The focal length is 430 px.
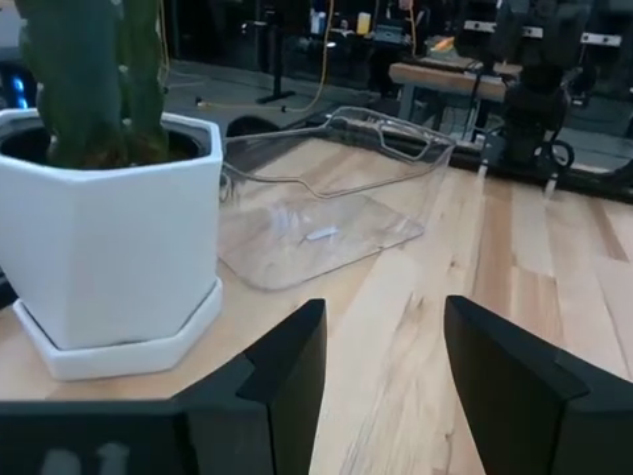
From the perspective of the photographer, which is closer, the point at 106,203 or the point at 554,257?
the point at 106,203

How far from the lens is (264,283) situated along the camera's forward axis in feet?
1.206

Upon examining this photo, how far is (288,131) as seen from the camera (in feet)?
2.386

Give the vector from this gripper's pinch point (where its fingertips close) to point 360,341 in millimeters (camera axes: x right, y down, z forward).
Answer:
(16, 56, 205)

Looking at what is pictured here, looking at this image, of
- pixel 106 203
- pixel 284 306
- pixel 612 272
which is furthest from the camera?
pixel 612 272

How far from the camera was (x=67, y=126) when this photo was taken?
0.751 ft

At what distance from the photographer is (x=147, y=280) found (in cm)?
24.5

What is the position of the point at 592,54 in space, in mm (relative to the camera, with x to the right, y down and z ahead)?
(308, -204, 455)

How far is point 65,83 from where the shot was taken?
217mm

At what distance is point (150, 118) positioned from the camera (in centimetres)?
24.4

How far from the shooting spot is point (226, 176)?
561mm

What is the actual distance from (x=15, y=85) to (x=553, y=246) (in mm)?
3528

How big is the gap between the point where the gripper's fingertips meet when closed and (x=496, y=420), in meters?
0.039

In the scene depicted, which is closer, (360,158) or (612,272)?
(612,272)

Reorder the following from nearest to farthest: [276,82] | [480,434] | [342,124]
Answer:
[480,434] < [342,124] < [276,82]

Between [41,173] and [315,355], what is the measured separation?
6.81 inches

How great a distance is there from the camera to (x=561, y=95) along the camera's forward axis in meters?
0.576

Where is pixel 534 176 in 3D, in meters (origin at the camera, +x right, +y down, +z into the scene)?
(0.342, -0.096, 0.647)

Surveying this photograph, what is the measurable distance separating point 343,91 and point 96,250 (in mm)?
3937

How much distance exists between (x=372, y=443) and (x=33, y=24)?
271 millimetres

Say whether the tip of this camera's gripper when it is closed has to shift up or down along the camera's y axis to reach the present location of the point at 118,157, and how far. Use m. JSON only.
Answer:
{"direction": "up", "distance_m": 0.064}

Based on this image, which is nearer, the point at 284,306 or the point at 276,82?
the point at 284,306

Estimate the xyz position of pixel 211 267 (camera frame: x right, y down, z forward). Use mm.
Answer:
(-68, 20, 286)

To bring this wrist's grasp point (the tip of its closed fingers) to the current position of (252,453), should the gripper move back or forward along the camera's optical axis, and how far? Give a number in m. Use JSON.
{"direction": "back", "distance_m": 0.058}

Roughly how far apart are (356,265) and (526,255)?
0.196 metres

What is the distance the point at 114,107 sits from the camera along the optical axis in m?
0.228

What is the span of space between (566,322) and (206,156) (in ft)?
1.049
